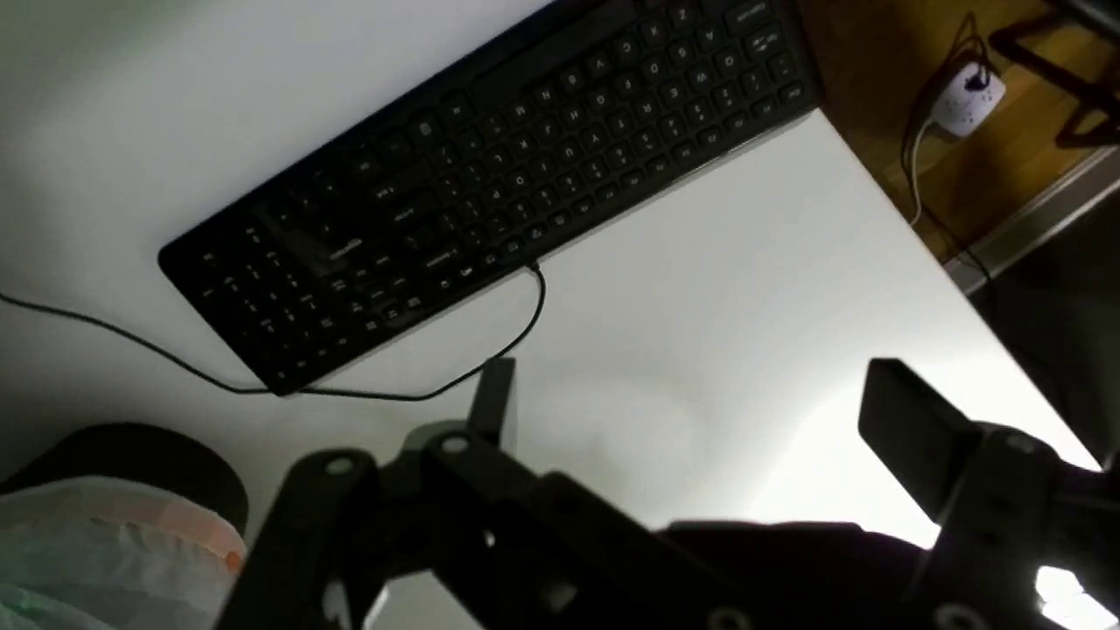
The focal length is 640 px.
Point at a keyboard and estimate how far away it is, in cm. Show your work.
Location: (619, 88)
Edge pixels: (442, 72), (542, 255)
Size in the image = sqrt((542 - 442)**2 + (255 - 72)**2) = 209 px
Actual size ~ 13.5 cm
Depth = focal length * actual size / size in the image = 640 * 13.5 / 209 = 41.3 cm
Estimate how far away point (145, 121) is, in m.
0.41
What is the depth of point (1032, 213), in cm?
125.3
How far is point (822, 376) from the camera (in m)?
0.54
